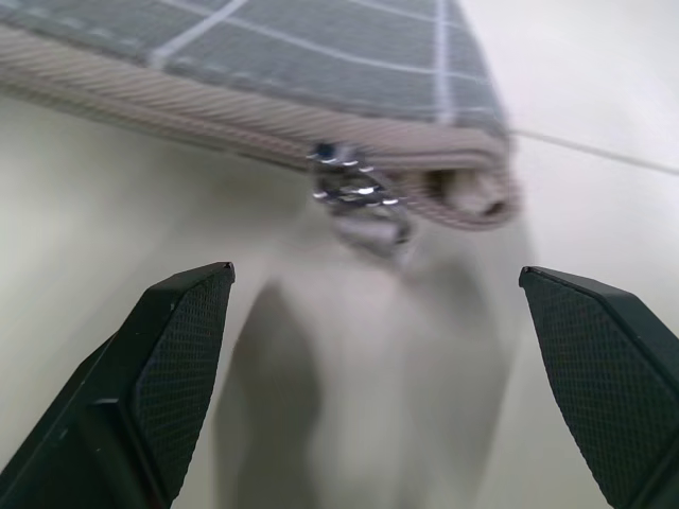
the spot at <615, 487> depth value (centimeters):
7
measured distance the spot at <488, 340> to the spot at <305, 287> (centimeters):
6
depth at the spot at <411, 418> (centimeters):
11
